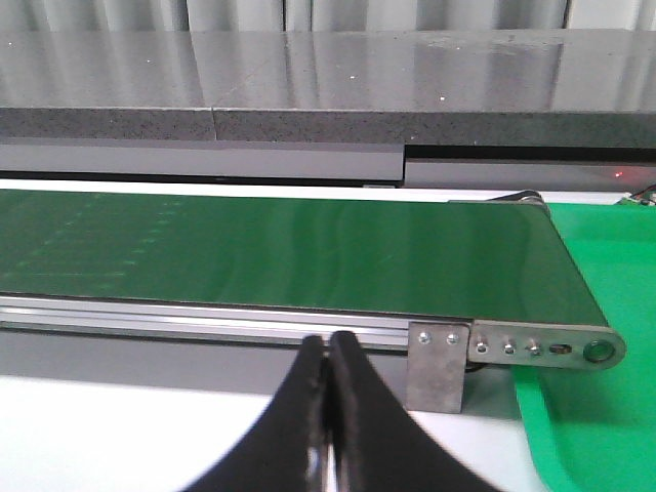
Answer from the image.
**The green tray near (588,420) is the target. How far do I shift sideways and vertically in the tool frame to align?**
Right: 15.3 centimeters, then down: 13.9 centimeters.

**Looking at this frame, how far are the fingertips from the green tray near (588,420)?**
Roughly 25.4 centimeters.

